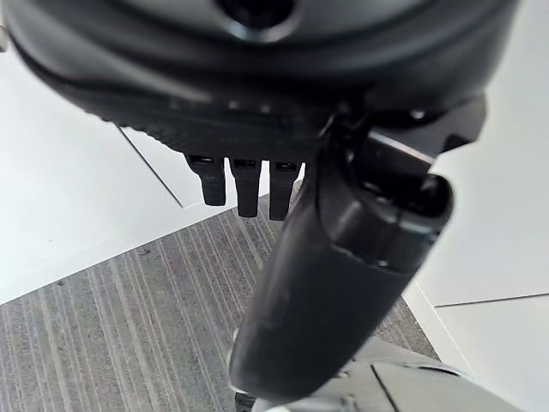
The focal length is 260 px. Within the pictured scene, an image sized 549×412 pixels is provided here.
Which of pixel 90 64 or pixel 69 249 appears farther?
pixel 69 249

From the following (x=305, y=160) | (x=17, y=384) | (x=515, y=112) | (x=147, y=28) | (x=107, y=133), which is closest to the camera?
(x=147, y=28)

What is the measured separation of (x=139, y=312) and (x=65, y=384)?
208 mm

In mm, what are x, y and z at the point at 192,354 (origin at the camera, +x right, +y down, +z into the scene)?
(-219, 324, 616)

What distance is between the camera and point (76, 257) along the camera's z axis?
2.036 feet

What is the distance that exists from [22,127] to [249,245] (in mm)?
484

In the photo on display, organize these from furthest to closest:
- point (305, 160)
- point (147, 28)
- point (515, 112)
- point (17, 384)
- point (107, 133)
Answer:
point (17, 384) > point (107, 133) > point (515, 112) > point (305, 160) > point (147, 28)

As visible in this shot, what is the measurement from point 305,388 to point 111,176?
0.498m

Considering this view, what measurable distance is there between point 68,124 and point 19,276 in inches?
19.25

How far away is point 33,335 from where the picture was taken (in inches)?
24.33

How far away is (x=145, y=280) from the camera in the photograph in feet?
2.196

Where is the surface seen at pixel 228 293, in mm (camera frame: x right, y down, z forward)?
(-146, 195, 662)

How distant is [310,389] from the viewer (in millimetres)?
82

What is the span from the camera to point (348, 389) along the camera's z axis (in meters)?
0.082

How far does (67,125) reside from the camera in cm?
33.6

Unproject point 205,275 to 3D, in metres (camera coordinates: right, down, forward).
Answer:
(-0.208, 0.154, 0.675)

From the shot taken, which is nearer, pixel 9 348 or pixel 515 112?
pixel 515 112

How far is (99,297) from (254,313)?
75.7 centimetres

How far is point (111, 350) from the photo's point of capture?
0.613 meters

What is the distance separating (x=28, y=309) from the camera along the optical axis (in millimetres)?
639

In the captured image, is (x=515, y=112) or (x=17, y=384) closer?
(x=515, y=112)

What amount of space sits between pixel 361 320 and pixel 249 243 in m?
0.656

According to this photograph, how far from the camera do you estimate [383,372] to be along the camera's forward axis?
0.280ft
